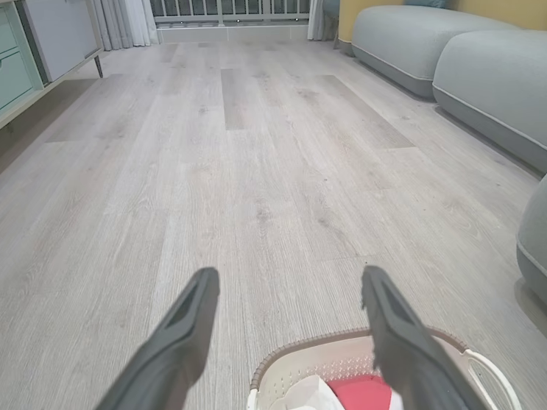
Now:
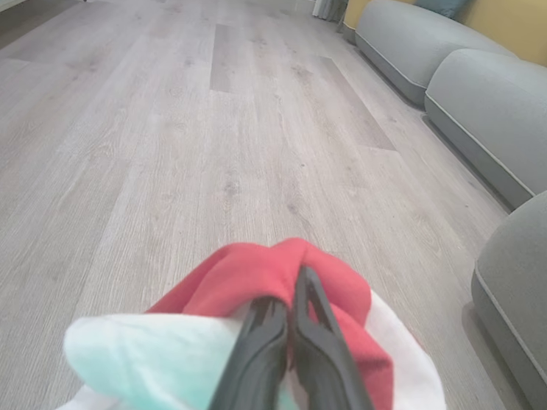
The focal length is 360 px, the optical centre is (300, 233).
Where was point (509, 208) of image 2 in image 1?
[541, 176]
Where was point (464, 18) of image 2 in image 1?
[455, 5]
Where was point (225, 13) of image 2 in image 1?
[227, 58]
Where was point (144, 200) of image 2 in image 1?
[187, 242]
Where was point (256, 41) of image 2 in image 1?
[260, 76]
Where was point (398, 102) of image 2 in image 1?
[408, 100]
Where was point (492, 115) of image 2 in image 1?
[504, 90]
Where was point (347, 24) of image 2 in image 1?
[342, 39]
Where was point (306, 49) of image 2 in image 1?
[308, 72]
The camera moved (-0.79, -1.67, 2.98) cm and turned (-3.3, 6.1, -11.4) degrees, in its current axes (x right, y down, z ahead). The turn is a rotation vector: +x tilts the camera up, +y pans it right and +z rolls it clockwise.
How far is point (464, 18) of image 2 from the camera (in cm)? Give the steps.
Same point in image 1: (455, 5)
Lens distortion: small
Corrected for the turn = (455, 5) rotated by (3.3, -6.1, 11.4) degrees = (459, 18)
Disparity in x = 459 - 464 = -5 px, too small to triangulate
Depth: about 245.9 cm
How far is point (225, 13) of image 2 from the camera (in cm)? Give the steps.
Same point in image 1: (227, 58)
Lens distortion: small
Corrected for the turn = (227, 58) rotated by (3.3, -6.1, 11.4) degrees = (224, 12)
Disparity in x = 224 - 225 = -1 px, too small to triangulate
Depth: about 276.8 cm
